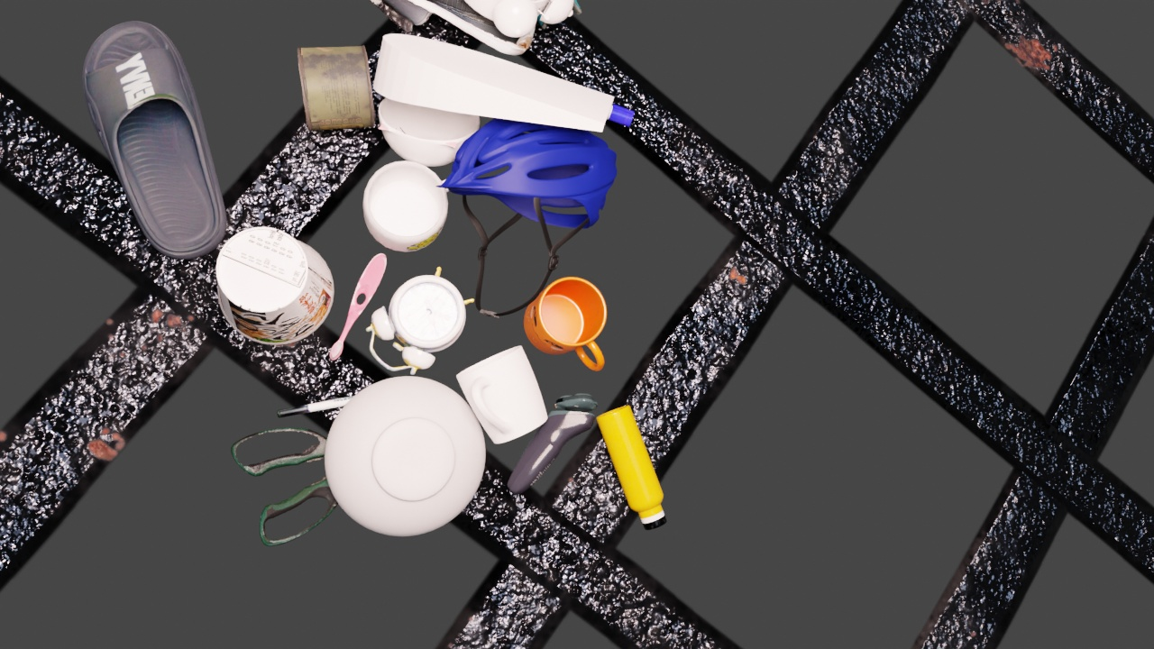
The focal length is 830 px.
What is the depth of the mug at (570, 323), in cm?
95.2
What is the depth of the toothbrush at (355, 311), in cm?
94.0
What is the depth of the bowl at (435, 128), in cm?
95.2
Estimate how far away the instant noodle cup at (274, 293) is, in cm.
87.0
